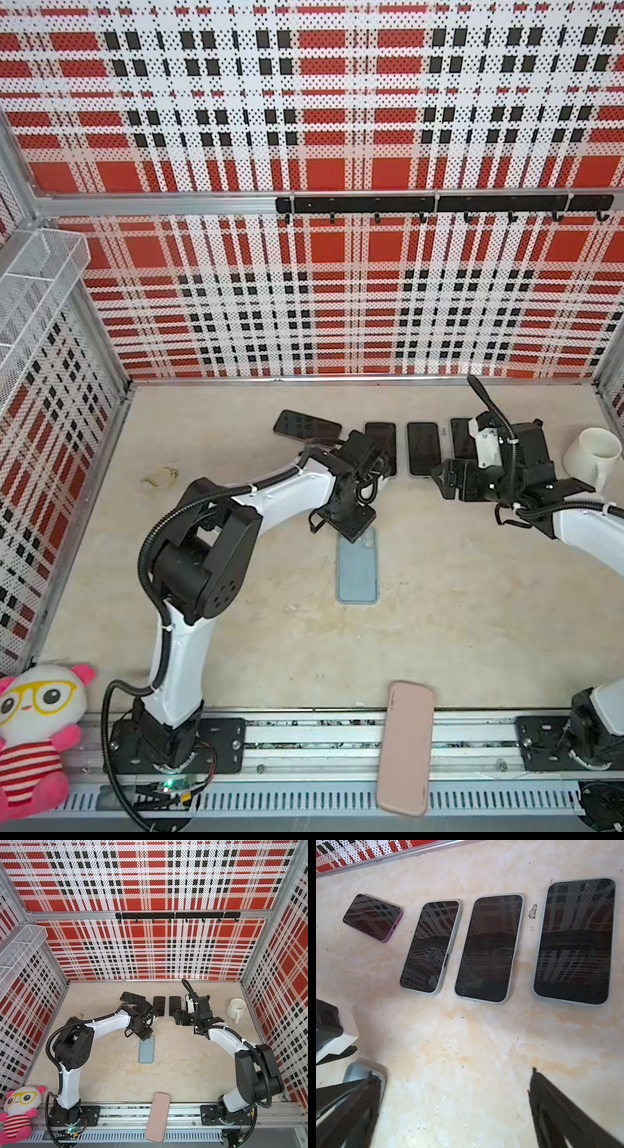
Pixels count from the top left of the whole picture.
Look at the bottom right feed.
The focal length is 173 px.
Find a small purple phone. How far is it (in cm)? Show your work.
Location: (373, 917)
Edges: (364, 933), (381, 900)
Apparent span = √((381 - 364)² + (933 - 900)²) = 37 px
True span ≈ 7.2 cm
Depth = focal length · true span / apparent span = 173 · 7.2 / 37 = 33.7 cm
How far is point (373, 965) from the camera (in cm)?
31.9
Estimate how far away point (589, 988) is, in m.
0.179
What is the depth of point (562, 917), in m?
0.209
